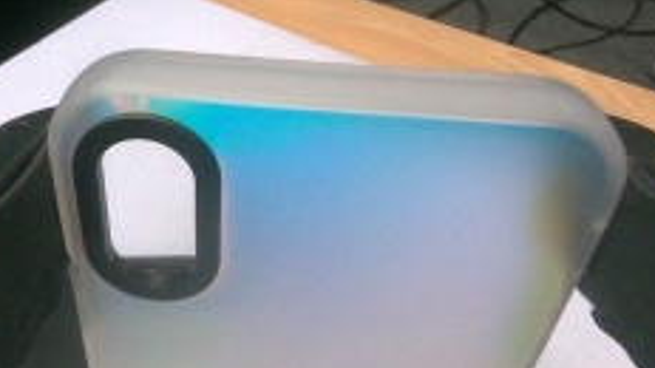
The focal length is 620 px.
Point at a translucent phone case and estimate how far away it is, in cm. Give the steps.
Pixel: (333, 267)
Opposite edges: (66, 249), (594, 249)
Size in the image = 594 − 66 = 528 px
Physical size ≈ 6.6 cm
Depth = focal length × physical size / size in the image = 620 × 6.6 / 528 = 7.8 cm
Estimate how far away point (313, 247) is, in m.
0.08
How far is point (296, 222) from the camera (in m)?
0.07
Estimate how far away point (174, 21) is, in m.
0.52
